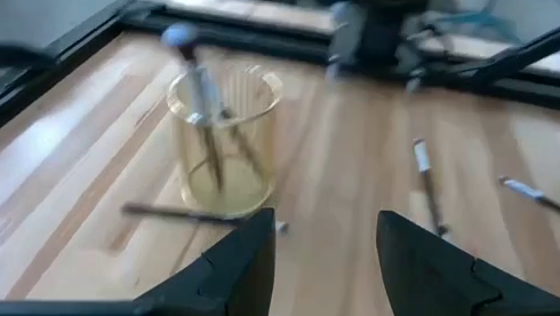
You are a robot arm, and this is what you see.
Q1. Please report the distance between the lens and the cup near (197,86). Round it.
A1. Roughly 11 inches.

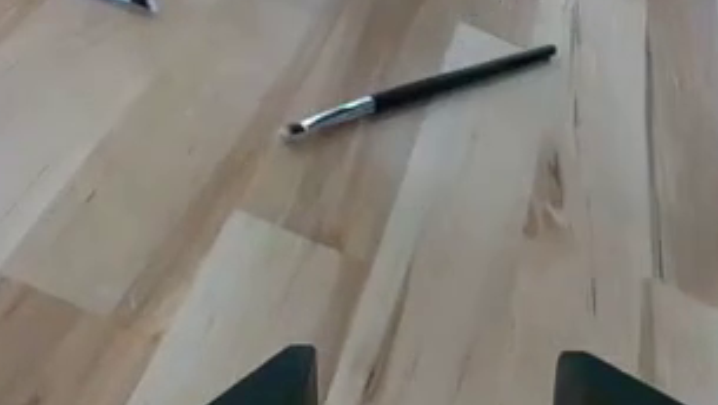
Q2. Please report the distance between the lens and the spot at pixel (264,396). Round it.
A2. Roughly 3 inches.

